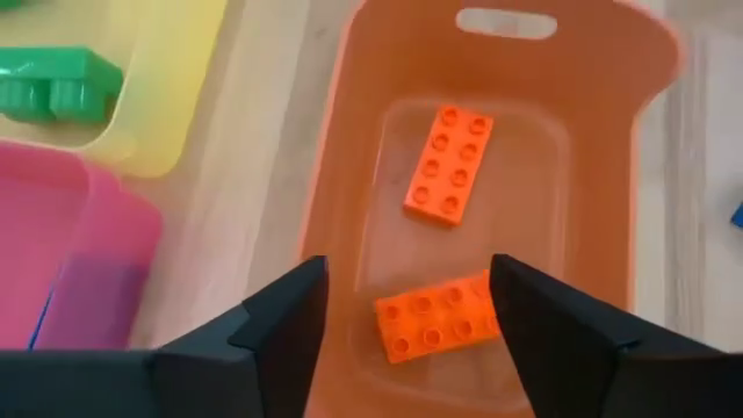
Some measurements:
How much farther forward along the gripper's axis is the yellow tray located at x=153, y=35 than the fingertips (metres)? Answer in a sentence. To be level with the yellow tray located at x=153, y=35, the gripper must still advance 0.11 meters.
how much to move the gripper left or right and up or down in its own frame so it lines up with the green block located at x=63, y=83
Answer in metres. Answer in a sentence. To center the green block located at x=63, y=83 on the tool axis, the gripper moves 0.19 meters left and 0.05 meters up.
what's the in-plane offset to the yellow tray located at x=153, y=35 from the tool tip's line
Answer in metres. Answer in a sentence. For a straight-on approach to the yellow tray located at x=153, y=35, shift the end effector 0.12 meters left and 0.08 meters up.
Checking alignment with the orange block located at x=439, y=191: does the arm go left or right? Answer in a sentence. The side of the gripper that the orange block located at x=439, y=191 is on is the right.
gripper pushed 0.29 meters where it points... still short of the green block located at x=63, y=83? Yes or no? No
